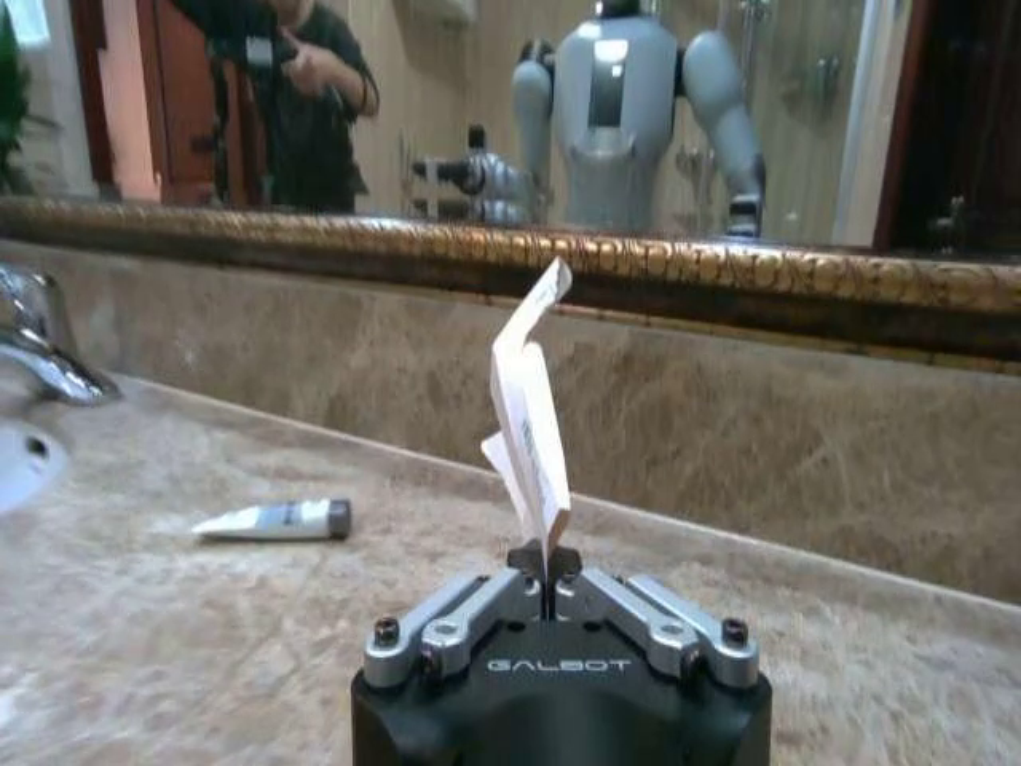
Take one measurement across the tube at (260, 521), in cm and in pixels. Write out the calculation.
Actual size ≈ 12.0 cm
Edges: (198, 524), (351, 518)
Size in pixels = sqrt((351 - 198)^2 + (524 - 518)^2) = 153 px
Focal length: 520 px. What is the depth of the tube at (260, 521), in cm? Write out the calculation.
Depth = focal length * actual size / size in pixels = 520 * 12.0 / 153 = 40.8 cm
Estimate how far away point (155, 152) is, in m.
2.281
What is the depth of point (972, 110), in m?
1.131
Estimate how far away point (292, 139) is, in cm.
166.6
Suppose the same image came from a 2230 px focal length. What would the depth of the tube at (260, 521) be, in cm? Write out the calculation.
Depth = focal length * actual size / size in pixels = 2230 * 12.0 / 153 = 174.9 cm
